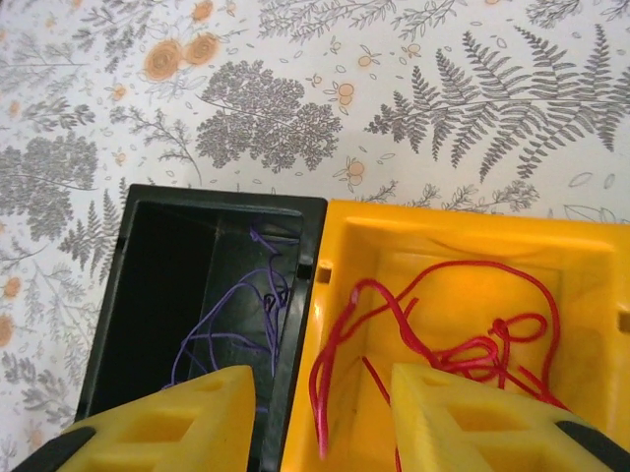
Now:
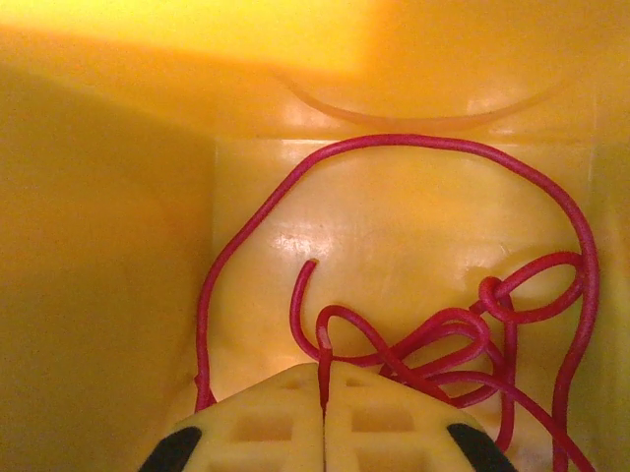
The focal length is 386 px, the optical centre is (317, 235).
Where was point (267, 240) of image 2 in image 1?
[401, 298]
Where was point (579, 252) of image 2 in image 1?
[553, 318]
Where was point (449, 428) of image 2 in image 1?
on the gripper
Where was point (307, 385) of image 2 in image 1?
on the gripper
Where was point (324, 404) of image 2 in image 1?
on the gripper
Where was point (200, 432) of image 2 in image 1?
on the gripper
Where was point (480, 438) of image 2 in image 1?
on the gripper
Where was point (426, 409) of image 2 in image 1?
on the gripper
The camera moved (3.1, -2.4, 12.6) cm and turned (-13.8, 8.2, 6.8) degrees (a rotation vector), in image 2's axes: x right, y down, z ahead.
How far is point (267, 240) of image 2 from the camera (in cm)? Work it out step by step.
Same point in image 1: (401, 298)
Lens distortion: small
Corrected for the turn = (401, 298) rotated by (13.8, -8.2, -6.8) degrees = (345, 197)
Parallax in x = 345 - 267 = 78 px
Pixels from centre = 345 - 317 = 28 px
Depth = (focal length * move right - pixels from centre * move ahead) / parallax = (386 * 3.1 - 28 * 12.6) / 78 = (1196.6 - 352.8) / 78 = 843.8 / 78 = 10.8 cm
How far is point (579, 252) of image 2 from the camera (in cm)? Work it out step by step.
Same point in image 1: (553, 318)
Lens distortion: small
Corrected for the turn = (553, 318) rotated by (13.8, -8.2, -6.8) degrees = (482, 198)
Parallax in x = 482 - 579 = -97 px
Pixels from centre = 482 - 317 = 165 px
Depth = (focal length * move right - pixels from centre * move ahead) / parallax = (386 * 3.1 - 165 * 12.6) / (-97) = (1196.6 - 2079) / (-97) = -882.4 / (-97) = 9.1 cm
